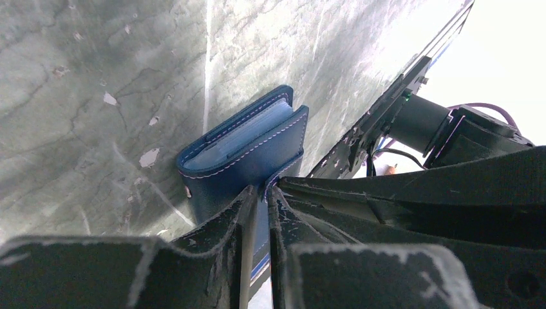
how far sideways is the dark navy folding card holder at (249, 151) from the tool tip left: 0.4 cm
